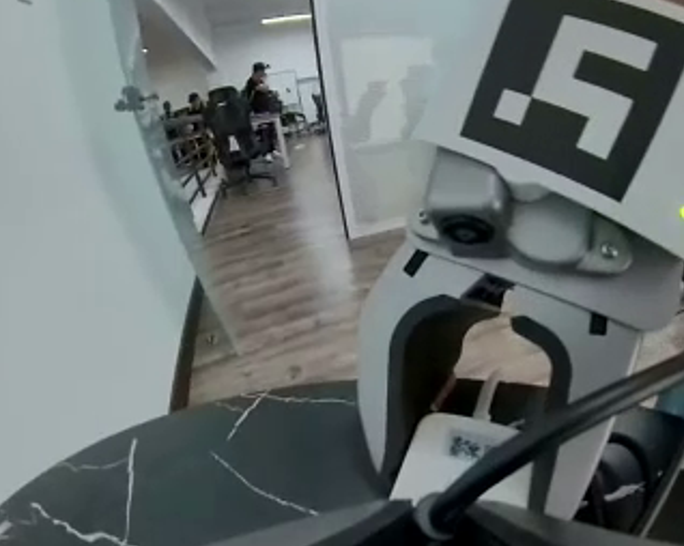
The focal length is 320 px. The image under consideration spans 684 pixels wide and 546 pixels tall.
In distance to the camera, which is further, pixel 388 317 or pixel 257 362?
pixel 257 362

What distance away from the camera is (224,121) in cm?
328.3

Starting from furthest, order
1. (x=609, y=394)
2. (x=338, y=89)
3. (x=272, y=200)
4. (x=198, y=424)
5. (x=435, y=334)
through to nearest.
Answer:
(x=272, y=200)
(x=338, y=89)
(x=198, y=424)
(x=435, y=334)
(x=609, y=394)

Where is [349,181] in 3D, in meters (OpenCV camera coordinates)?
(0.034, -0.524, 1.902)

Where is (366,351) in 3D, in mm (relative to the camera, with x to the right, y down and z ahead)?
(10, 34, 141)

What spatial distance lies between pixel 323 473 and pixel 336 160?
1.847 m

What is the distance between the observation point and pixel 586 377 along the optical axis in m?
0.092

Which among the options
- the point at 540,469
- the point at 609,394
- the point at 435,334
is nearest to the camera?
the point at 609,394

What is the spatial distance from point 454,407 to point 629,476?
10.1 cm

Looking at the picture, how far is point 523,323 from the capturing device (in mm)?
110

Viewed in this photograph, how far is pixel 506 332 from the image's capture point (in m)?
1.182

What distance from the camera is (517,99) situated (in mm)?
92

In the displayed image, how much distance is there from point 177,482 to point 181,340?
53.08 inches

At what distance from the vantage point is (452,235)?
0.369 ft

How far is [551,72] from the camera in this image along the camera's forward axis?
8.2 centimetres

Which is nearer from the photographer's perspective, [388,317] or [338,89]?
[388,317]

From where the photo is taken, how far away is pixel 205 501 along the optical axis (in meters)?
0.144

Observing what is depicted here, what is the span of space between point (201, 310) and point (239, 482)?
1.680 meters

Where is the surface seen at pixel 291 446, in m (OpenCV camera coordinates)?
(-0.031, 0.093, 0.165)

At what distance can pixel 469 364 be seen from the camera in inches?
42.92

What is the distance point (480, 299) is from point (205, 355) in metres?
1.466

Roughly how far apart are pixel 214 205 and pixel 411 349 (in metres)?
3.308

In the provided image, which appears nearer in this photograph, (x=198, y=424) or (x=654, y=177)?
(x=654, y=177)
